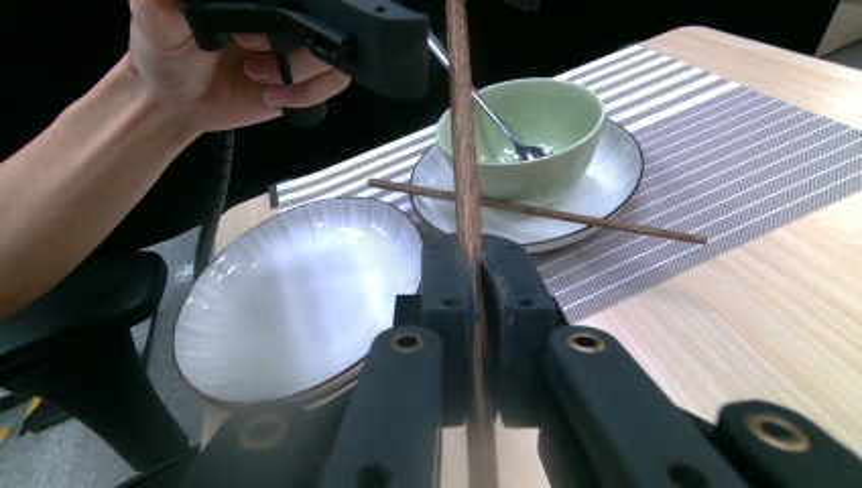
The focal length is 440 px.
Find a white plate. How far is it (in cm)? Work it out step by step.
Location: (289, 310)
Opposite edges: (224, 402), (367, 199)
Apparent size = sqrt((367 - 224)^2 + (402 - 199)^2) = 248 px
Actual size ≈ 17.7 cm
Depth = focal length * actual size / apparent size = 440 * 17.7 / 248 = 31.4 cm
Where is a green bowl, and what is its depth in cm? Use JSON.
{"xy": [549, 108], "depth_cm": 35.6}
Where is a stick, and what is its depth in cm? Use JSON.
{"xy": [507, 206], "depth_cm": 31.0}
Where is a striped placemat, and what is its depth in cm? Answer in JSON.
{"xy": [753, 161], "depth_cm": 33.6}
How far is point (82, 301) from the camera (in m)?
0.36
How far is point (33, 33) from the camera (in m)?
0.91
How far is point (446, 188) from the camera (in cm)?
37.4
